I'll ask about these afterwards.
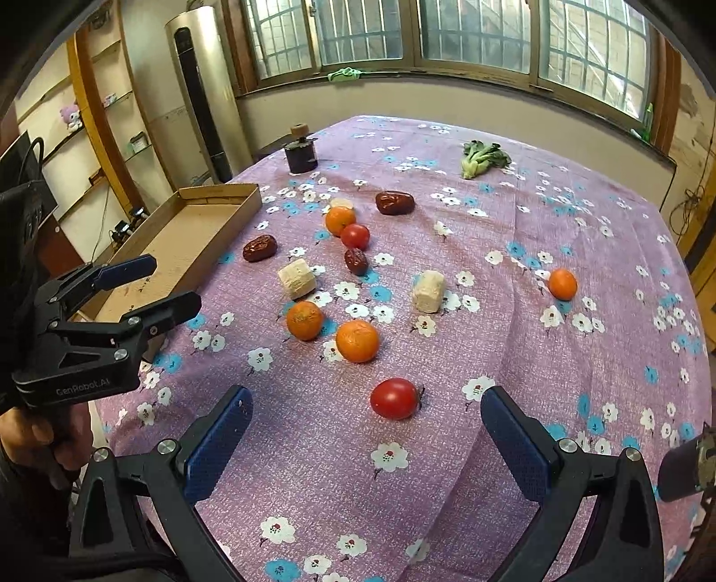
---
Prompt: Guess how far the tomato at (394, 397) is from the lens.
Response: 176 mm

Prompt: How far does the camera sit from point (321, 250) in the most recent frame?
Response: 314 mm

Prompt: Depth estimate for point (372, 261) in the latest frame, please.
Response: 295 mm

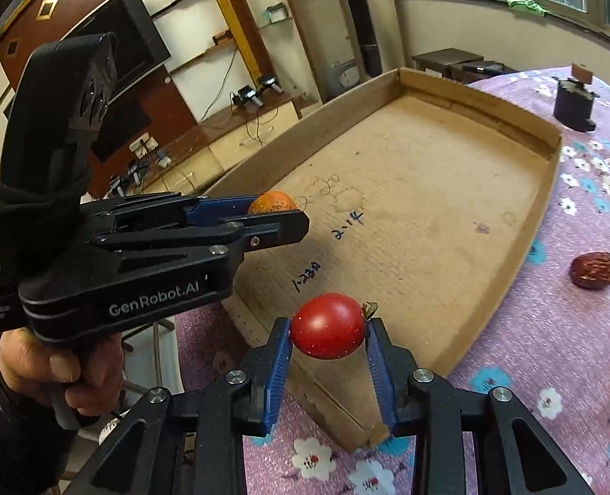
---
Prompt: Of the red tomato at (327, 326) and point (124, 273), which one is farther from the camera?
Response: The red tomato at (327, 326)

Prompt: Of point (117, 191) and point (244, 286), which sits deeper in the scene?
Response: Point (117, 191)

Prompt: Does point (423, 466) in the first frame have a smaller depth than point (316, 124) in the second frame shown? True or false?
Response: True

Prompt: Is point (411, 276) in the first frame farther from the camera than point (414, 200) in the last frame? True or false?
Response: True

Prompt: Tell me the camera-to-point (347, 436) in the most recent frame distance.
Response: 94 mm

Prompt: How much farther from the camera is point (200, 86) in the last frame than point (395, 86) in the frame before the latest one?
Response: 527 mm

